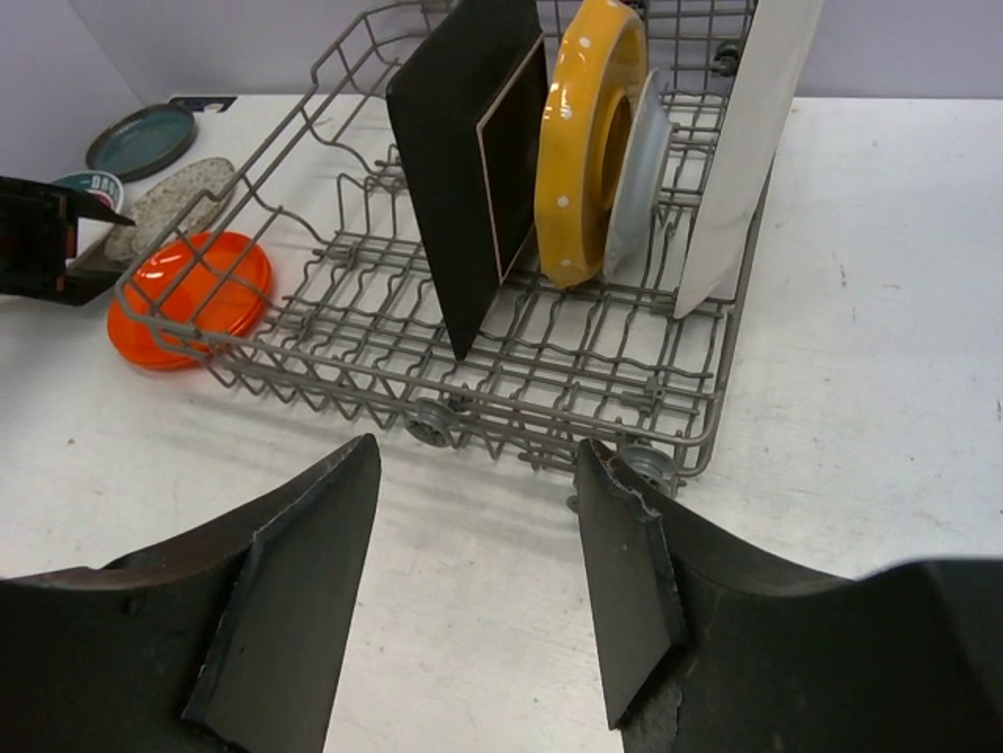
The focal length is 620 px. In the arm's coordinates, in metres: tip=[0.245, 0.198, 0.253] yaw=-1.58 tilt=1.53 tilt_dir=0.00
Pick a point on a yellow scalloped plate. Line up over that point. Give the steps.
Yellow scalloped plate: pixel (601, 71)
Spot straight below the gripper: (579, 670)
Offset right in the picture ≈ 0.052 m
Offset up in the picture ≈ 0.276 m
Picture right, in the arm's axes = (cos(yaw), sin(yaw)) = (cos(-1.58), sin(-1.58)) = (-0.009, -1.000)
Picture up, in the arm's axes = (-sin(yaw), cos(yaw)) = (1.000, -0.009)
Move = offset right * picture right + offset up * picture up = 0.052 * (-0.009, -1.000) + 0.276 * (1.000, -0.009) = (0.276, -0.054) m
Target = tip + move = (0.245, 0.198) + (0.276, -0.054) = (0.521, 0.144) m
Distance to move = sqrt(0.276^2 + (-0.054)^2) = 0.281 m
Lined up already (within 0.02 m)? 0.281 >= 0.02, so no
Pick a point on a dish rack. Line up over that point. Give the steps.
Dish rack: pixel (593, 360)
Spot straight below the gripper: (579, 670)
Offset right in the picture ≈ 0.026 m
Offset up in the picture ≈ 0.208 m
Picture right, in the arm's axes = (cos(yaw), sin(yaw)) = (cos(-1.58), sin(-1.58)) = (-0.009, -1.000)
Picture up, in the arm's axes = (-sin(yaw), cos(yaw)) = (1.000, -0.009)
Move = offset right * picture right + offset up * picture up = 0.026 * (-0.009, -1.000) + 0.208 * (1.000, -0.009) = (0.208, -0.028) m
Target = tip + move = (0.245, 0.198) + (0.208, -0.028) = (0.453, 0.170) m
Distance to move = sqrt(0.208^2 + (-0.028)^2) = 0.210 m
Lined up already (within 0.02 m)? 0.210 >= 0.02, so no
